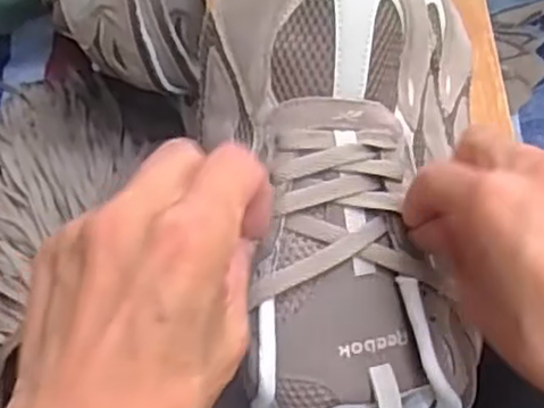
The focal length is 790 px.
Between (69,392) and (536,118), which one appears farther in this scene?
(536,118)

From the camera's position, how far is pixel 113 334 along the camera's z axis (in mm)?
250

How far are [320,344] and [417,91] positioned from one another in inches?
5.04

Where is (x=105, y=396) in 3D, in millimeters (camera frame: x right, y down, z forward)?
(-47, 56, 245)

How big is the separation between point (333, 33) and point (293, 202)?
7.3cm

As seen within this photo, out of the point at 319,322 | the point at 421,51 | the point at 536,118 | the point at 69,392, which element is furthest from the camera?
the point at 536,118

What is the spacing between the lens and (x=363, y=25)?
33.7 centimetres

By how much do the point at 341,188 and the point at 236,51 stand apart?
0.076 meters

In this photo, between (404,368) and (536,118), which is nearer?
(404,368)

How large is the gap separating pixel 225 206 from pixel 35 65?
85.3 cm

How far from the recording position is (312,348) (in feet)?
1.094

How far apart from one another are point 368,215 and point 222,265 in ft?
0.332

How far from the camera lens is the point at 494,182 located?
0.265 m

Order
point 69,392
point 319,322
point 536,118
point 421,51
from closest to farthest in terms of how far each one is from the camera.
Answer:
point 69,392 → point 319,322 → point 421,51 → point 536,118

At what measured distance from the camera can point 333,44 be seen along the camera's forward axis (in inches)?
13.22

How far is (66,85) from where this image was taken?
3.103 ft

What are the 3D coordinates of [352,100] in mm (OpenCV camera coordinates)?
(35, -44, 340)

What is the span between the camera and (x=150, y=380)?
250 millimetres

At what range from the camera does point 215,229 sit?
0.854ft

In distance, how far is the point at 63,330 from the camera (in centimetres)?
25.8

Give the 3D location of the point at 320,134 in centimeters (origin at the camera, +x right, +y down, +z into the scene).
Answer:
(2.1, -2.9, 33.9)

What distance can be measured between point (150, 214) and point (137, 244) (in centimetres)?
1.0
